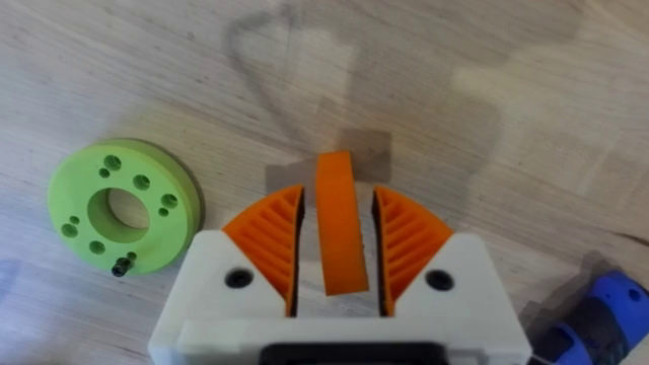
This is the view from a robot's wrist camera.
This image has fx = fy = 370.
[request] What is the distance between the camera and the spot at pixel (118, 274)? Spell it out.
[reply] twenty-four centimetres
[request] Checking: how far is the spot at pixel (328, 136) from the spot at pixel (37, 103)? Spell it out.
[reply] eighteen centimetres
[request] Which of the spot at pixel (213, 299) or the spot at pixel (328, 136) is the shorter distance from the camera?
[reply] the spot at pixel (213, 299)
[request] What's the camera's distance to the spot at pixel (579, 31)? Spell it out.
[reply] twenty-one centimetres
[request] need distance the spot at pixel (132, 232) to the spot at pixel (118, 274)
Spell it out.
[reply] three centimetres
[request] Camera-to-spot at pixel (37, 103) range? Spell it out.
[reply] twenty-two centimetres
